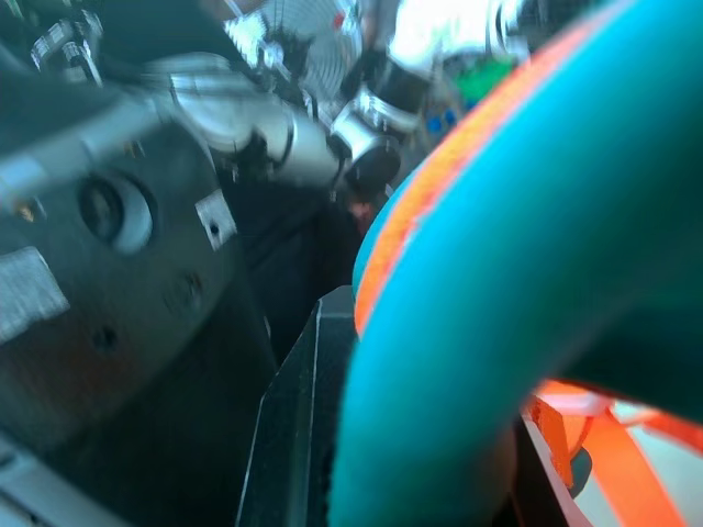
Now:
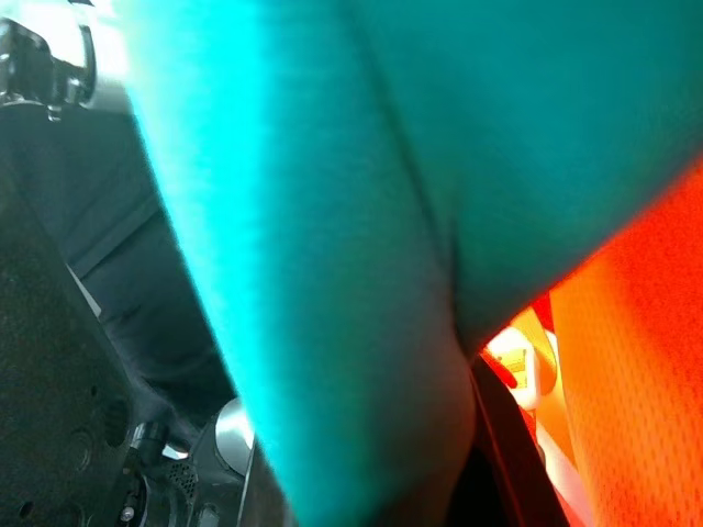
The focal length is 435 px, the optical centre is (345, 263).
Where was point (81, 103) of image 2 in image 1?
[277, 171]
